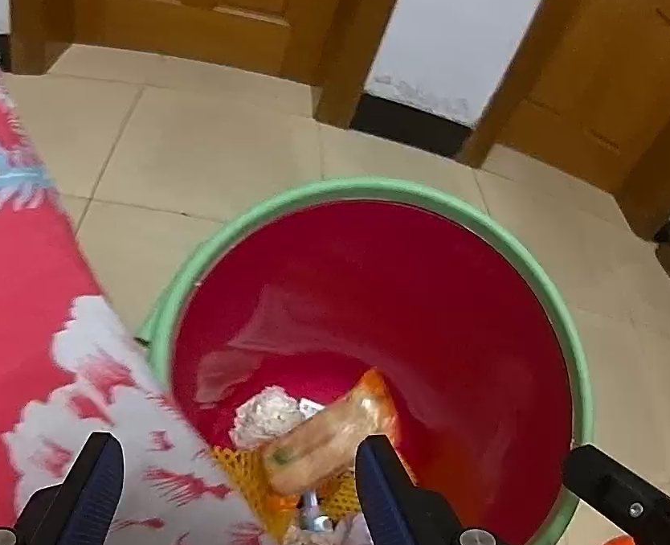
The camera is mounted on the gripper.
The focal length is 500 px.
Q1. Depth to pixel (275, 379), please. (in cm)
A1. 43.8 centimetres

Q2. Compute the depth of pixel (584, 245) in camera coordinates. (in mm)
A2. 1491 millimetres

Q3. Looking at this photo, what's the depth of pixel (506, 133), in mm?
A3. 1626 millimetres

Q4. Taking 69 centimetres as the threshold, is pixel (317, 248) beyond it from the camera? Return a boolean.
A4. False

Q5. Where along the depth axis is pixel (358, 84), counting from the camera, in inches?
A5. 50.5 inches

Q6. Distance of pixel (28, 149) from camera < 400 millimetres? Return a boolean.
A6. True

